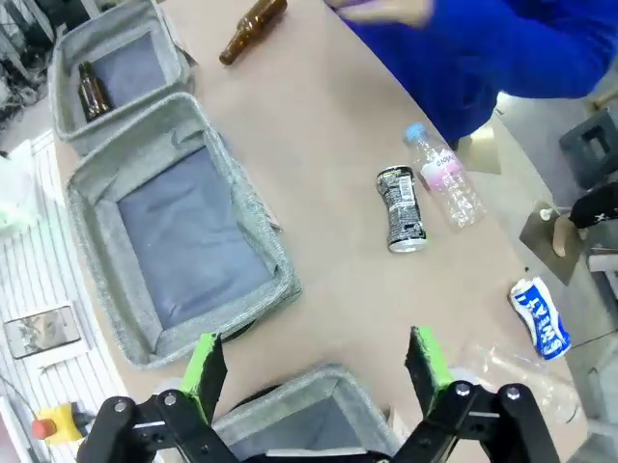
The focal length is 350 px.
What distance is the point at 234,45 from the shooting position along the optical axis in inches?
20.56

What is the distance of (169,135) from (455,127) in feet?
1.772

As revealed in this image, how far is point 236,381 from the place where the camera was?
417mm

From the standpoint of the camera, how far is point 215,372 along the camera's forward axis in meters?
0.124

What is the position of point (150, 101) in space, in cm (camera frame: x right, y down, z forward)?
(-23.9, -20.6, 45.8)

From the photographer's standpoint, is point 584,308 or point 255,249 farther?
point 584,308

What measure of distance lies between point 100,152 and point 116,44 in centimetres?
34.7

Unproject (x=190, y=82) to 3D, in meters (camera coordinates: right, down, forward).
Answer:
(-0.199, -0.262, 0.521)

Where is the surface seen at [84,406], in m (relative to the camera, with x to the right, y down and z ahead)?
(-0.426, 0.318, 0.506)

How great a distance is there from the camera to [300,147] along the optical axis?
1.677 feet

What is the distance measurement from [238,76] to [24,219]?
1.862 feet

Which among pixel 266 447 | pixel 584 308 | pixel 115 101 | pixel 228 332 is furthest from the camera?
pixel 584 308

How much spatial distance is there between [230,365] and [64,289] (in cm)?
41.6

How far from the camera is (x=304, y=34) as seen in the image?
0.581 meters

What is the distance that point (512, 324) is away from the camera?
1.466ft

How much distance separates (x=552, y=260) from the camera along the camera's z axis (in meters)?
1.395

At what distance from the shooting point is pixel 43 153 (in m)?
0.650

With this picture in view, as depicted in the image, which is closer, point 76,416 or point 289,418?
point 289,418

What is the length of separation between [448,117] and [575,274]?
1374 mm

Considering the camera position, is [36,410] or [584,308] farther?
[584,308]

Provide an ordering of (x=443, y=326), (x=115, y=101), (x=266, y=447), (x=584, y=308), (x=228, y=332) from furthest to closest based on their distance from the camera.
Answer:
(x=584, y=308)
(x=115, y=101)
(x=443, y=326)
(x=266, y=447)
(x=228, y=332)

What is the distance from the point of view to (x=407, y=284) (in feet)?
1.508

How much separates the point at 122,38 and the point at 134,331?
57.8 cm
